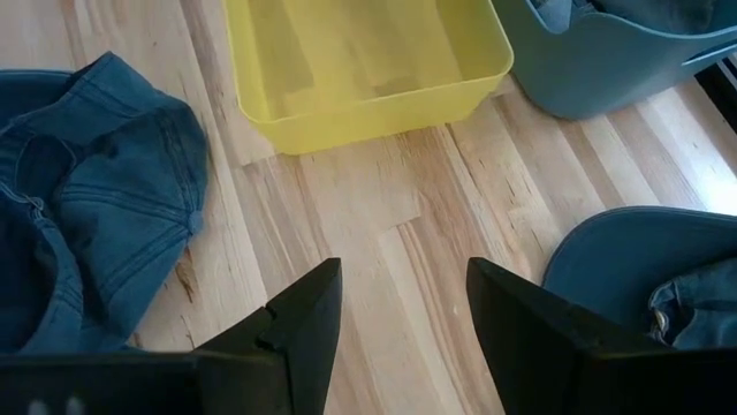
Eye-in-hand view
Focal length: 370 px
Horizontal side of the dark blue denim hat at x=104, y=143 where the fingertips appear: right
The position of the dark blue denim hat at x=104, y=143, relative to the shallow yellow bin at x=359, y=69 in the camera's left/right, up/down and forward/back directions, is 18.4 cm left, 7.3 cm down and 5.6 cm back.
